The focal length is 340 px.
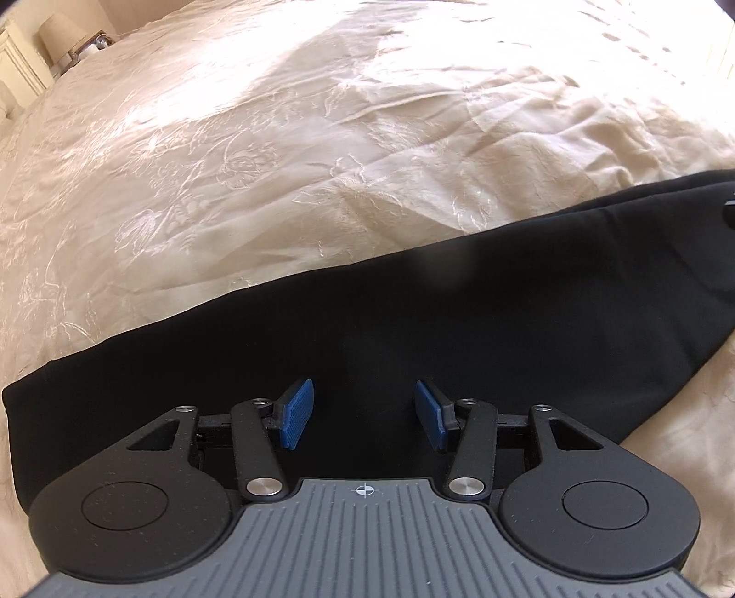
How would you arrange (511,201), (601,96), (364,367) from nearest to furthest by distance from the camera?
(364,367) → (511,201) → (601,96)

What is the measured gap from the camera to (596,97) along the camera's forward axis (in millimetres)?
237

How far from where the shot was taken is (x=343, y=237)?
0.669ft

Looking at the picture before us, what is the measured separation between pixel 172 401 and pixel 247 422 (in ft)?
0.323

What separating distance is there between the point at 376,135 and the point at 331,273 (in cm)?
12.5

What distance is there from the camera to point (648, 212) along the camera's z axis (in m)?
0.180

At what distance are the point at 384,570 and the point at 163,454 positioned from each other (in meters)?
0.056

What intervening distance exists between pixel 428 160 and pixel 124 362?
0.781ft

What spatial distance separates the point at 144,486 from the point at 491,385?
0.457ft

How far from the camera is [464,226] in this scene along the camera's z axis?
199 mm

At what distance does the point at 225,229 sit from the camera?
22.1 centimetres

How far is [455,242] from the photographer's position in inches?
7.29

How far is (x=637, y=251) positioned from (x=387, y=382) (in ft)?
0.615

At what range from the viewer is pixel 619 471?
52 millimetres

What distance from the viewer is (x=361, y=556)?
0.138 feet

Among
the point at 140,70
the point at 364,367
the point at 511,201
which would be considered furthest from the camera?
the point at 140,70

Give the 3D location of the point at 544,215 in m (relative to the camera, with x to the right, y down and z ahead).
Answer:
(0.118, -0.057, 0.193)

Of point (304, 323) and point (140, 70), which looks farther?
point (140, 70)

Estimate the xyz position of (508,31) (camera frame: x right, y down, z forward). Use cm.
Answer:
(18.6, -34.9, 30.2)

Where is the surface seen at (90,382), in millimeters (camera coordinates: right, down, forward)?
(-175, 51, 161)

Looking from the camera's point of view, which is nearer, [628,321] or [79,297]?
[628,321]

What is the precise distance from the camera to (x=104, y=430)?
151mm

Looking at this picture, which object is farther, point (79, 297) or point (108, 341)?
point (79, 297)
